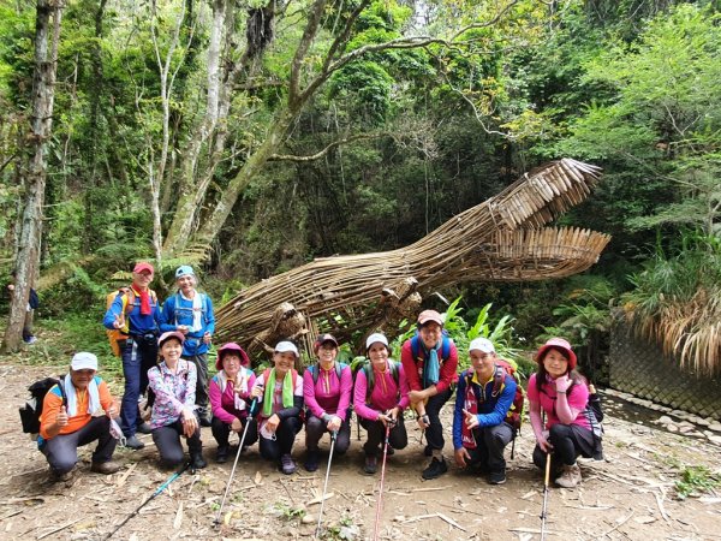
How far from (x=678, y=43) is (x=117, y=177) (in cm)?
1194

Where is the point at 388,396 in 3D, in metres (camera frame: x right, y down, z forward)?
(0.24, 1.05, 3.95)

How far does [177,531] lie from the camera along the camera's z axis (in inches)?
120

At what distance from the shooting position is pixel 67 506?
3285mm

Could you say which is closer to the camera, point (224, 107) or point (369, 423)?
point (369, 423)

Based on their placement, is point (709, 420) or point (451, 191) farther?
point (451, 191)

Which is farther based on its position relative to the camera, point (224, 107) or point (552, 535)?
point (224, 107)

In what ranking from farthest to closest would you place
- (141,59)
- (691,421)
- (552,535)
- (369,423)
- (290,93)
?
1. (141,59)
2. (290,93)
3. (691,421)
4. (369,423)
5. (552,535)

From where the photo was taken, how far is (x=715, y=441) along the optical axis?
18.1 feet

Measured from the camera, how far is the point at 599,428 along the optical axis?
3678 millimetres

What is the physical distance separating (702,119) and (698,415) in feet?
14.3

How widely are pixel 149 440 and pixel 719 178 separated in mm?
8170

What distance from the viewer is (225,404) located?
399 centimetres

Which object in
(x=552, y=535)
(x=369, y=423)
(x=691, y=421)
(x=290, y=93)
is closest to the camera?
(x=552, y=535)

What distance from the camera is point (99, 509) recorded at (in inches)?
129

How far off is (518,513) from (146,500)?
8.67 feet

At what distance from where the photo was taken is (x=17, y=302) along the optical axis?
23.5 ft

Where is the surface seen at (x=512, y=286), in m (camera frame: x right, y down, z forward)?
(3.40, 0.36, 10.55)

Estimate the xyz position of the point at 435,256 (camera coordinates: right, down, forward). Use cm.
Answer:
(82, -15, 513)

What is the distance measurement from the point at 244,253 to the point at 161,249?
360 cm

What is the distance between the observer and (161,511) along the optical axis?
10.7 feet

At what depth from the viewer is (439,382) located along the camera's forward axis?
153 inches

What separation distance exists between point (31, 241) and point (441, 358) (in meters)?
6.71
